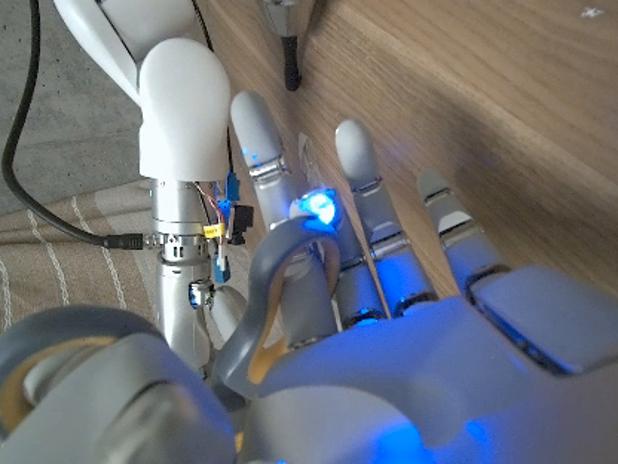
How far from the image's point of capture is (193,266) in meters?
0.30

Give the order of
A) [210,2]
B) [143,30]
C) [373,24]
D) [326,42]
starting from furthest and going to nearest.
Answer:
[210,2]
[326,42]
[143,30]
[373,24]

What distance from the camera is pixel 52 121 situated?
84.8 centimetres

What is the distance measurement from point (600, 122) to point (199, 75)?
251 mm

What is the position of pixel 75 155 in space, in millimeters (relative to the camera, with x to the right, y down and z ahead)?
(-633, -190, 920)

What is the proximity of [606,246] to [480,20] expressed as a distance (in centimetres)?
11.4

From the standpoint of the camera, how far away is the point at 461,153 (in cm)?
19.4

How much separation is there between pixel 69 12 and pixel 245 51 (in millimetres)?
291

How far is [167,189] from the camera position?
0.29 metres

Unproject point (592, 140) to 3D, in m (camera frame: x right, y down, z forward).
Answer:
(0.117, -0.035, 0.133)

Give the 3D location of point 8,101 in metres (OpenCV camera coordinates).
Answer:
(-0.689, -0.274, 0.785)

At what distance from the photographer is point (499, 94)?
0.17 metres

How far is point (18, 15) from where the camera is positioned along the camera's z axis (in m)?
0.70

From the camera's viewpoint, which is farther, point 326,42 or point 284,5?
point 326,42

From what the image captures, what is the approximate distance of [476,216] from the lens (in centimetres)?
19.6

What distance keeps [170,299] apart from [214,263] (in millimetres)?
49

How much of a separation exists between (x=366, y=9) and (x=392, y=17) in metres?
0.03

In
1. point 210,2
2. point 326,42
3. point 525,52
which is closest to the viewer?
point 525,52

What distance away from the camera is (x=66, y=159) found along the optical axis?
91.6cm

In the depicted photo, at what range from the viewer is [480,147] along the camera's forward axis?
181 mm

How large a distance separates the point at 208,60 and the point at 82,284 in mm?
747

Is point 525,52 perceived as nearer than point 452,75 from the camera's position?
Yes
